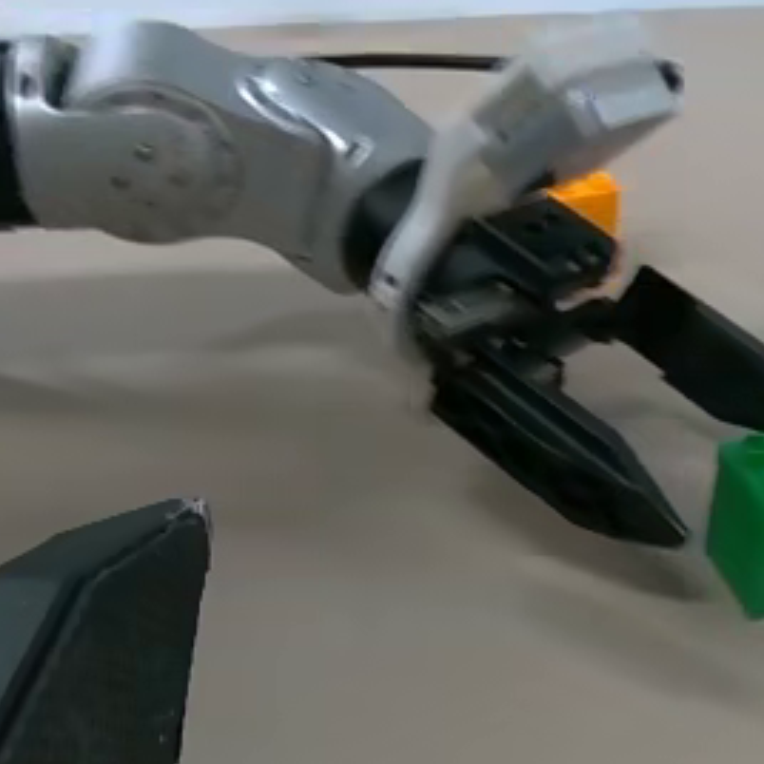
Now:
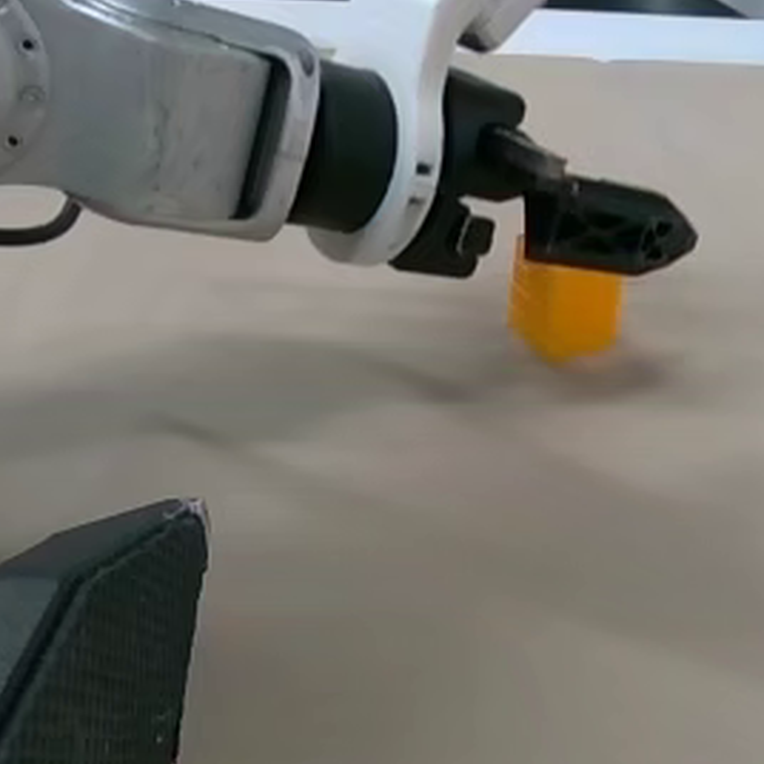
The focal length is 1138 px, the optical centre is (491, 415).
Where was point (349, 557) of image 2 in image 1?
[354, 477]
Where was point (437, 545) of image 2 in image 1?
[438, 462]
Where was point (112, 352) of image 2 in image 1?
[121, 309]
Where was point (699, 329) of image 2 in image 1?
[690, 252]
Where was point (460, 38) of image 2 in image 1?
moved
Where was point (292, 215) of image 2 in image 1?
moved
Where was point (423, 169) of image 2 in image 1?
moved
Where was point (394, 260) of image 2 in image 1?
moved
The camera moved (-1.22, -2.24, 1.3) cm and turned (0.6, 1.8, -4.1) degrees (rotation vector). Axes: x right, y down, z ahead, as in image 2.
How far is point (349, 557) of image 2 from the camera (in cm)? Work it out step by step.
In image 1: (354, 477)
Lens distortion: small
With the camera's turn undone = (354, 477) rotated by (-0.6, -1.8, 4.1) degrees = (313, 478)
Shift in y = 478 - 557 = -79 px
Pixels from centre = 478 - 415 = 63 px
Depth = (focal length · move down - pixels from centre · move ahead) / shift = (1138 · (-2.24) - 63 · 1.3) / (-79) = (-2549.12 - 81.9) / (-79) = -2631.02 / (-79) = 33.3 cm
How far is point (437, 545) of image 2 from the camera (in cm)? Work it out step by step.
In image 1: (438, 462)
Lens distortion: small
With the camera's turn undone = (438, 462) rotated by (-0.6, -1.8, 4.1) degrees = (398, 469)
Shift in y = 469 - 545 = -76 px
Pixels from centre = 469 - 415 = 54 px
Depth = (focal length · move down - pixels from centre · move ahead) / shift = (1138 · (-2.24) - 54 · 1.3) / (-76) = (-2549.12 - 70.2) / (-76) = -2619.32 / (-76) = 34.5 cm
